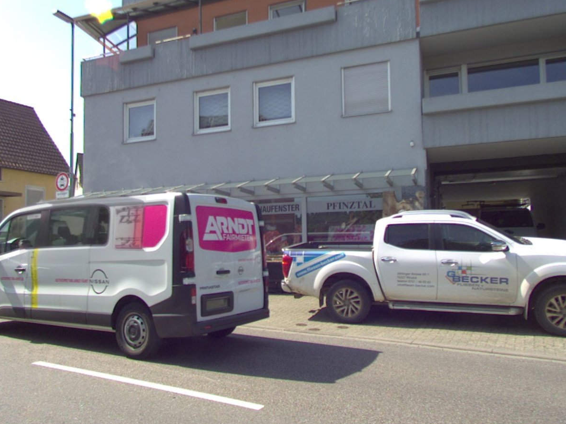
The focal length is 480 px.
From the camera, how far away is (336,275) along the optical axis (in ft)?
20.3

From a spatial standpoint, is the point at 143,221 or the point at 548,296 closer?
the point at 143,221

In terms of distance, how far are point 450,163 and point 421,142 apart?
7.25 ft

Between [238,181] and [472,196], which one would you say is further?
[472,196]

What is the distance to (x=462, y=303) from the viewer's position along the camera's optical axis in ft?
24.7

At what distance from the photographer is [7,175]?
23.8 m

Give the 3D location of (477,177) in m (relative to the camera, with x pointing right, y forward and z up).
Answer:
(5.70, 14.56, 0.99)

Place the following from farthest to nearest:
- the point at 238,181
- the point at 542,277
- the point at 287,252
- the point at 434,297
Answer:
the point at 238,181 → the point at 434,297 → the point at 542,277 → the point at 287,252

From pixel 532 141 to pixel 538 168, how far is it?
2230 mm

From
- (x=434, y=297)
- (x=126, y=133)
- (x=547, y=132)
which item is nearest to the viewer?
(x=434, y=297)

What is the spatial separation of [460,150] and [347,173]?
8.98 feet

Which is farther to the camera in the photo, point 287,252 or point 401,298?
point 401,298

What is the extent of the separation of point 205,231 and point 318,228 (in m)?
1.52

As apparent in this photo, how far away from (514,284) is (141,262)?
5.38 meters

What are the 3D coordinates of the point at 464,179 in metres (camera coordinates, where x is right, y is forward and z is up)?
(5.49, 14.99, 0.95)

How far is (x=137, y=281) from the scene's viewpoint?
5.43m

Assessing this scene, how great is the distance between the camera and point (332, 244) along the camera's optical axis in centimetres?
618

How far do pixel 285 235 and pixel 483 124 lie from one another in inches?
309

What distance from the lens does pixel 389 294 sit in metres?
7.89

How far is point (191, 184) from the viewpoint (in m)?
13.5

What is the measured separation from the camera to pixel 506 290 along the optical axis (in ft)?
23.9

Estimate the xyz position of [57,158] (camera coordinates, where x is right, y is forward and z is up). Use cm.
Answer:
(-1370, 2798, 315)

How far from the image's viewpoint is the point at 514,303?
7248mm
